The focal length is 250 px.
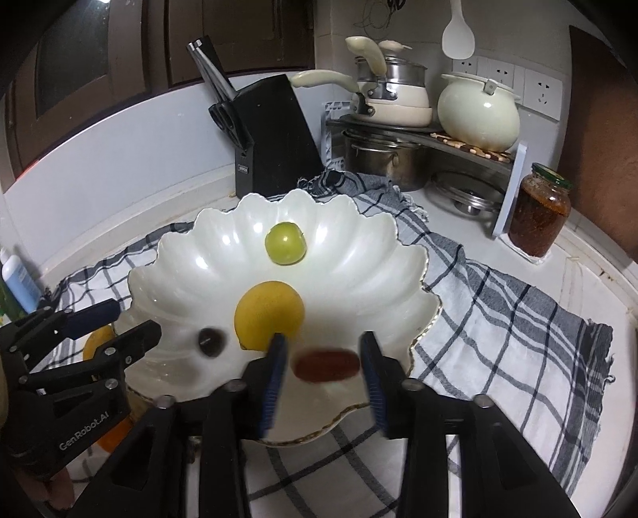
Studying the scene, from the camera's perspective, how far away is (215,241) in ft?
0.932

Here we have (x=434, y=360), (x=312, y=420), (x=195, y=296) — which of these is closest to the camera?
(x=312, y=420)

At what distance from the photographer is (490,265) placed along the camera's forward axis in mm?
299

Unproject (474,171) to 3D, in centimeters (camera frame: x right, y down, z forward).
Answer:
(34.2, -23.1, 44.2)

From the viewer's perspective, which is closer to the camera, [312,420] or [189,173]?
[312,420]

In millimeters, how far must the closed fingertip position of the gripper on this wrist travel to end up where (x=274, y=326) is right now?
62

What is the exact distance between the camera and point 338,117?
1.521 feet

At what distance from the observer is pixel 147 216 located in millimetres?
378

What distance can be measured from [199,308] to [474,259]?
1.202ft

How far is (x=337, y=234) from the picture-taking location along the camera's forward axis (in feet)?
0.946

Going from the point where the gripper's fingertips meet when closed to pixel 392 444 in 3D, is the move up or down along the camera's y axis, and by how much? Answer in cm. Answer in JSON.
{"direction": "down", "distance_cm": 9.3}

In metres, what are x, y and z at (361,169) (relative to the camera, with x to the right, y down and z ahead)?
(0.077, -0.206, 0.450)

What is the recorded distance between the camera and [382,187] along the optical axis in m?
0.416

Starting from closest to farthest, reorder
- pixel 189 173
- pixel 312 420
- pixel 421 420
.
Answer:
1. pixel 421 420
2. pixel 312 420
3. pixel 189 173

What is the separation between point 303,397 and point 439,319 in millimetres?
157

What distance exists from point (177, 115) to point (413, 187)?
485 mm

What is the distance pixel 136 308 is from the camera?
18.3cm

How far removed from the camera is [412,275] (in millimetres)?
207

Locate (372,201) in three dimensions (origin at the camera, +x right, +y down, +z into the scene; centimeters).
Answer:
(8.6, -12.5, 40.7)

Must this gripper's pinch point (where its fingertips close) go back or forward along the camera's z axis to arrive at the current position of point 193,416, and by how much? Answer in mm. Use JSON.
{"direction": "back", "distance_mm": 68}

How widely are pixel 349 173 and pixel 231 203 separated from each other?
0.775 feet

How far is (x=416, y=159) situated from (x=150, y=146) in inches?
19.95

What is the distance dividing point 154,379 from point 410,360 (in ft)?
0.606

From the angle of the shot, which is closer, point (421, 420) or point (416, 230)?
point (421, 420)

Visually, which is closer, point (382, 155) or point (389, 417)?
point (389, 417)

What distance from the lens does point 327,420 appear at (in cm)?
11.7

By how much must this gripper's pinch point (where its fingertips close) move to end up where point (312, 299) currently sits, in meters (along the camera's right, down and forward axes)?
(-0.012, -0.009, 0.127)
